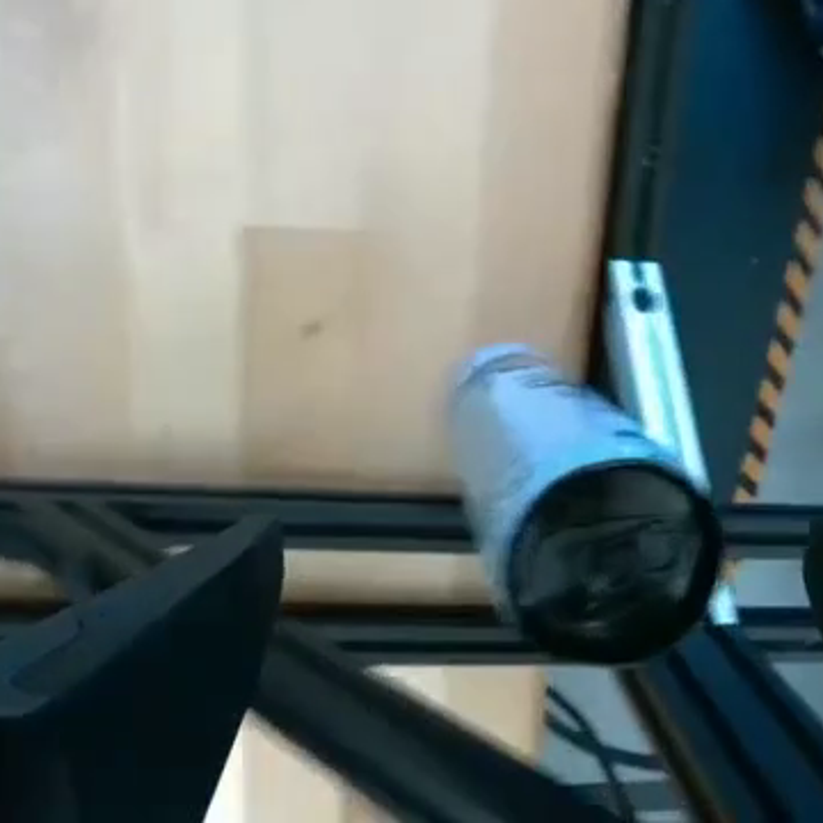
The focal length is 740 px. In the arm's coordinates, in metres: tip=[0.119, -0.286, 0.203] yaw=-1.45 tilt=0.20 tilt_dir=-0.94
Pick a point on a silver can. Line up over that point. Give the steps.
Silver can: pixel (584, 501)
Spot straight below the gripper: (406, 341)
Error right in the picture ≈ 0.026 m
Error up in the picture ≈ -0.015 m
Picture right, in the arm's axes = (cos(yaw), sin(yaw)) = (cos(-1.45), sin(-1.45)) = (0.121, -0.993)
Picture up, in the arm's axes = (-sin(yaw), cos(yaw)) = (0.993, 0.121)
Move = error right · picture right + error up · picture up = 0.026 · (0.121, -0.993) + (-0.015) · (0.993, 0.121) = (-0.012, -0.028) m
Target = tip + move = (0.119, -0.286) + (-0.012, -0.028) = (0.107, -0.314) m
Distance to move = √((-0.012)² + (-0.028)²) = 0.030 m
Lined up before moving (within 0.02 m)? 0.030 ≥ 0.02, so no
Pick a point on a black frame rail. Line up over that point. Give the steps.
Black frame rail: pixel (188, 508)
Spot straight below the gripper: (406, 341)
Error right in the picture ≈ -0.092 m
Error up in the picture ≈ -0.064 m
Picture right, in the arm's axes = (cos(yaw), sin(yaw)) = (cos(-1.45), sin(-1.45)) = (0.121, -0.993)
Picture up, in the arm's axes = (-sin(yaw), cos(yaw)) = (0.993, 0.121)
Move = error right · picture right + error up · picture up = -0.092 · (0.121, -0.993) + (-0.064) · (0.993, 0.121) = (-0.075, 0.084) m
Target = tip + move = (0.119, -0.286) + (-0.075, 0.084) = (0.044, -0.202) m
Distance to move = √((-0.075)² + 0.084²) = 0.113 m
Lined up before moving (within 0.02 m)? 0.113 ≥ 0.02, so no
